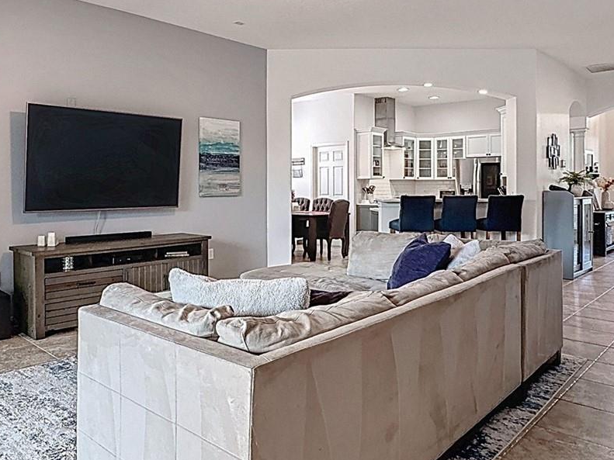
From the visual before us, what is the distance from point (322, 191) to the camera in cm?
1085

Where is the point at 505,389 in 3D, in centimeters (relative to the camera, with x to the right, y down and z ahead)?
(98, 79, 300)

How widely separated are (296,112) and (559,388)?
842 cm

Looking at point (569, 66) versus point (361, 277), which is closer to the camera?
point (361, 277)

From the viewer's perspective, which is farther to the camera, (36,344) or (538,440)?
(36,344)

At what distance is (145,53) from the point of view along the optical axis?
16.7ft

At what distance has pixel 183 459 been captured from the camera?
153cm

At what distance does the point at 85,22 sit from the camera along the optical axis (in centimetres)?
455

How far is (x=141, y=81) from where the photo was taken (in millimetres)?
5074

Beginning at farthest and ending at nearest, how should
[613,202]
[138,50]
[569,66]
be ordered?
[613,202] > [569,66] > [138,50]

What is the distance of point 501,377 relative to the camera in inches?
115

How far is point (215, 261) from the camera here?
19.7 ft

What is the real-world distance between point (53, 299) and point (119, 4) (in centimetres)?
266

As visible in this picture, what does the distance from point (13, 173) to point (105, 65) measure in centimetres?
133

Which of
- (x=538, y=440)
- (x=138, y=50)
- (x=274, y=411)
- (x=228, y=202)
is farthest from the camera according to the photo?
(x=228, y=202)

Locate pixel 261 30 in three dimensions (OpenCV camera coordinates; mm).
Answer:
(-510, -2130, 5571)

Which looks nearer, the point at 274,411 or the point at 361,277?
the point at 274,411

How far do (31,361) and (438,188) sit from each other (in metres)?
9.21

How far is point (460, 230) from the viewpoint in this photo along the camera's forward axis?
22.7ft

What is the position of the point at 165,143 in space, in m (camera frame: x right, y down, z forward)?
(-1.42, -0.86, 5.17)

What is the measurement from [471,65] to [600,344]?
12.3 ft

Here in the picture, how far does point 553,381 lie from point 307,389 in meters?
2.56

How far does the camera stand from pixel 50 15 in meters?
4.29
